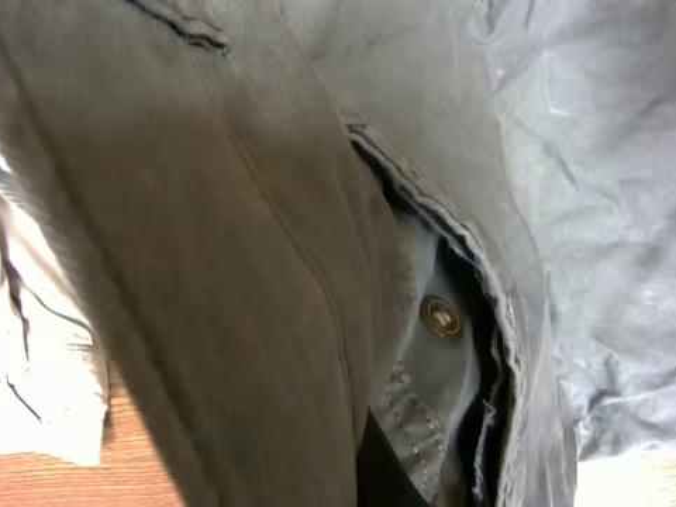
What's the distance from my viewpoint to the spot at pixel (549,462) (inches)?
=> 9.9 in or so.
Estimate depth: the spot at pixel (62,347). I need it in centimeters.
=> Around 28.4 cm.
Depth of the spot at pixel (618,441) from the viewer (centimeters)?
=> 27.6 cm or so.
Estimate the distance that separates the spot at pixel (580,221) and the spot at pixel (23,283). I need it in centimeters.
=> Just about 32.8 cm.
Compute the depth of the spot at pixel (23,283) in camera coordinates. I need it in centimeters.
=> 27.5 cm from the camera.
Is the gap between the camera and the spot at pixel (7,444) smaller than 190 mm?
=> No.
